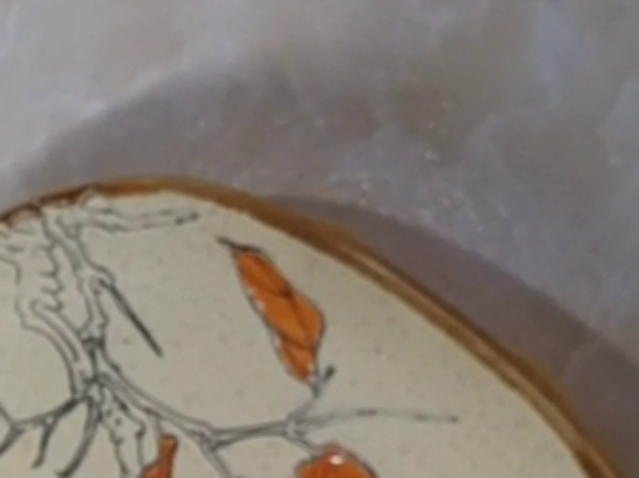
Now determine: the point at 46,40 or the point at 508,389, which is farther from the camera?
the point at 46,40
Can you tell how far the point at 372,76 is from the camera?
229 mm
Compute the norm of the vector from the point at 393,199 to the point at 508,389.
60 mm
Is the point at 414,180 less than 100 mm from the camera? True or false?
false
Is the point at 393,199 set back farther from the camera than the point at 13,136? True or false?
false
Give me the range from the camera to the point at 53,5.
263 mm
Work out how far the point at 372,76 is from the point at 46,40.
89 mm
